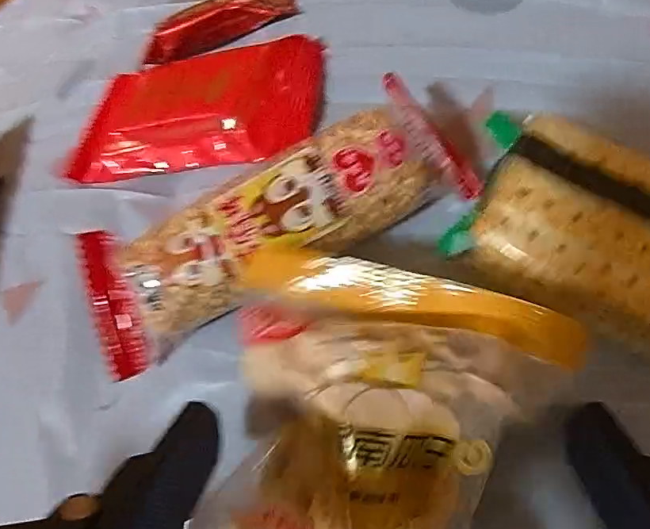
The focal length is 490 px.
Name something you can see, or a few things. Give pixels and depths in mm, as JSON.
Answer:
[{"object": "cracker pack", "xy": [626, 257], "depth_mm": 101}, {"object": "red-ended rice bar", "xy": [277, 225], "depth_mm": 123}]

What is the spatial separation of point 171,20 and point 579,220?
196 millimetres

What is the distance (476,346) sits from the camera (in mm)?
95

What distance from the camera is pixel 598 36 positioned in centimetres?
14.7

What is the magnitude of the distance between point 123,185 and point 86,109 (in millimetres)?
71

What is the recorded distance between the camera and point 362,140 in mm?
123

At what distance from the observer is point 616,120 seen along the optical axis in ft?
0.435

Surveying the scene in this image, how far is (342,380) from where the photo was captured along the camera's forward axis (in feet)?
0.313

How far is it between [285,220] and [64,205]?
13.2 cm

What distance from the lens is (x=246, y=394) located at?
13.5cm

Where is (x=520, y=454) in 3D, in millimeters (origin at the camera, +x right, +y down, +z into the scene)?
(47, 47, 107)

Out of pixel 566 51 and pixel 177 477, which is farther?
pixel 566 51

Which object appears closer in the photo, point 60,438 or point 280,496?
point 280,496

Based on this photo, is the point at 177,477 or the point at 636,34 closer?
the point at 177,477

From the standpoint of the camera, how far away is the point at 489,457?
8.5 cm

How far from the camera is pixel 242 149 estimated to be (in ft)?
0.518

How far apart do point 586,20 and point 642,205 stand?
9.5cm

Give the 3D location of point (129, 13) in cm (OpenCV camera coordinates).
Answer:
(-12.3, -15.0, 25.2)
